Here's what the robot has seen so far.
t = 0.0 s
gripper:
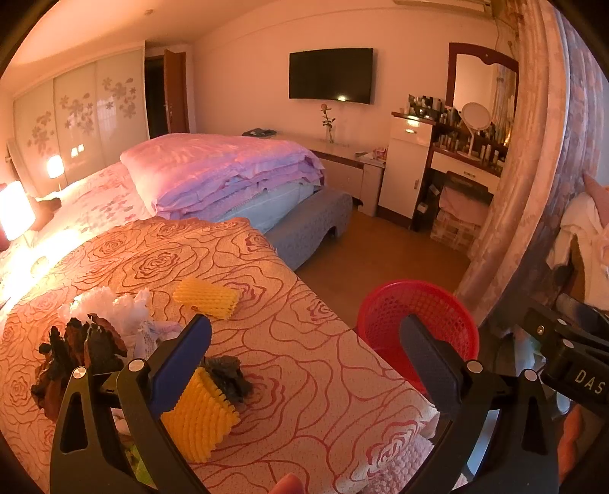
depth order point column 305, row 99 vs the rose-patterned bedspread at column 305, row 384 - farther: point column 305, row 99
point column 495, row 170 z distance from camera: 1.0 metres
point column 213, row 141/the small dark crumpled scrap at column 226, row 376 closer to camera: the small dark crumpled scrap at column 226, row 376
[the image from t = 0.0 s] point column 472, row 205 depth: 1.2 metres
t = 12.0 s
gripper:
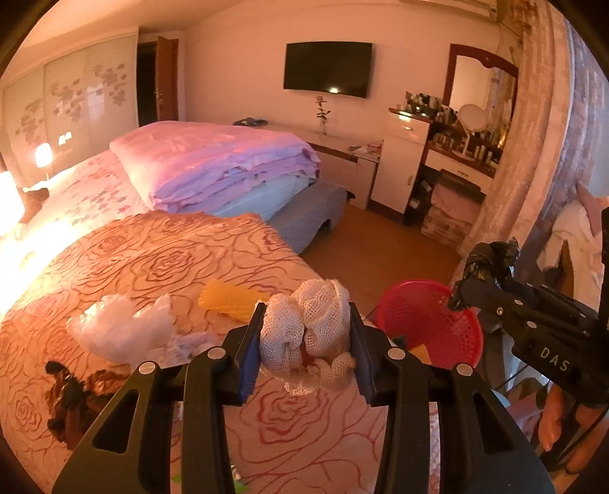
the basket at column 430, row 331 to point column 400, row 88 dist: 1.8 metres
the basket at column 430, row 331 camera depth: 0.4 metres
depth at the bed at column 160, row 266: 0.3 metres
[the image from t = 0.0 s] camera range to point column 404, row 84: 1.4 metres
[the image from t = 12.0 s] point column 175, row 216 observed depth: 0.4 metres
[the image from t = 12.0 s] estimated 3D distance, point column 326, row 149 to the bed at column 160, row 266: 1.7 metres
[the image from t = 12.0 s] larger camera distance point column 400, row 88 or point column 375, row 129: point column 375, row 129
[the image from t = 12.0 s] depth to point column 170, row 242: 0.4 metres
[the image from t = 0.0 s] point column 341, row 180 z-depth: 1.7 metres
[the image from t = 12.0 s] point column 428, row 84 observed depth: 1.2 metres
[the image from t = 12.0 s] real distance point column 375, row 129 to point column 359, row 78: 0.5 metres
